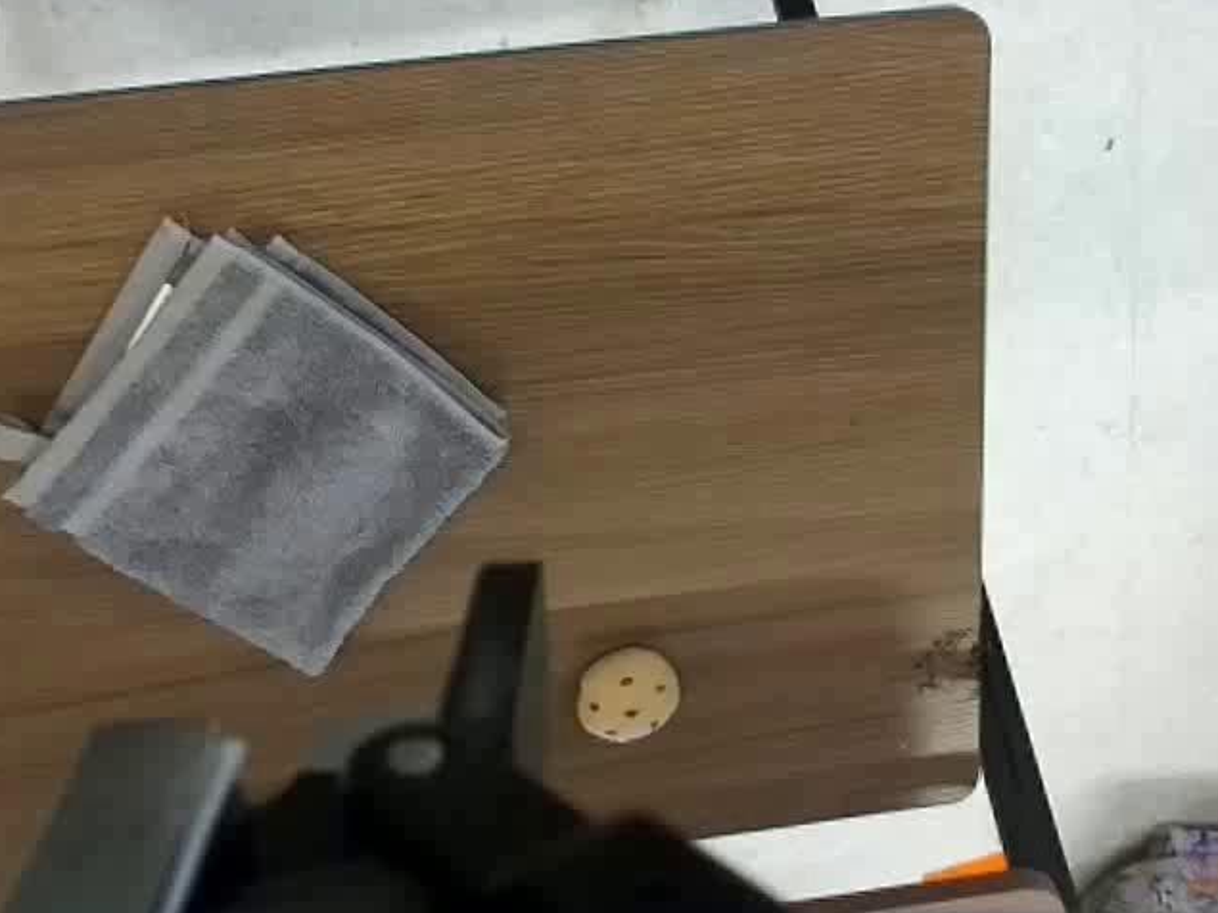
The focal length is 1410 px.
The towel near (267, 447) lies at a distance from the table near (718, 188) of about twenty-four centimetres.
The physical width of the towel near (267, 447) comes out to eighteen centimetres.
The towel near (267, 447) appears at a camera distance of sixty-six centimetres.
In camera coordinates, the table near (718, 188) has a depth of sixty-five centimetres.
